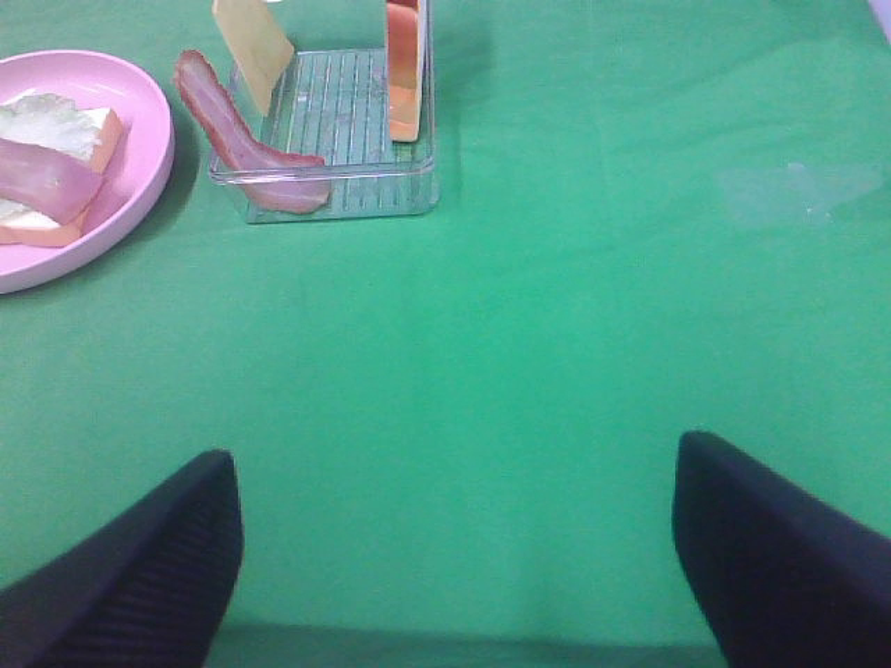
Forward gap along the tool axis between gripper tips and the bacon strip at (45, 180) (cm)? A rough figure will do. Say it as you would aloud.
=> thirty-two centimetres
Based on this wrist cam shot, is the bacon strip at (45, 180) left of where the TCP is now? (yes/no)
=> yes
